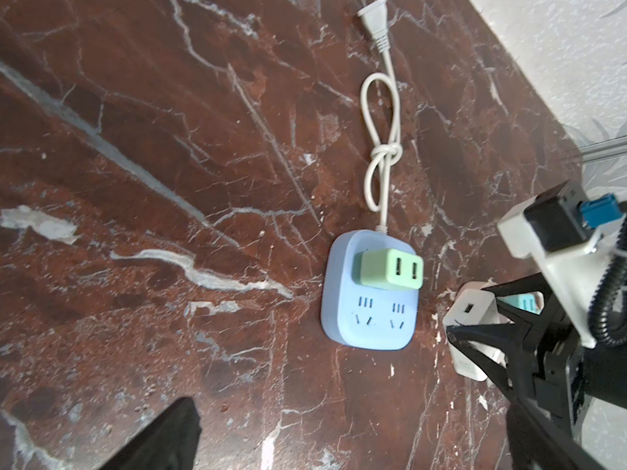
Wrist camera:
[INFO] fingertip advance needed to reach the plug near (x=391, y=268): 14.2 cm
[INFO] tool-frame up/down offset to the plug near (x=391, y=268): down 3.9 cm
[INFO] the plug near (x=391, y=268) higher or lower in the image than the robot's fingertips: higher
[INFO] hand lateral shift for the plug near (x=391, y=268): right 2.9 cm
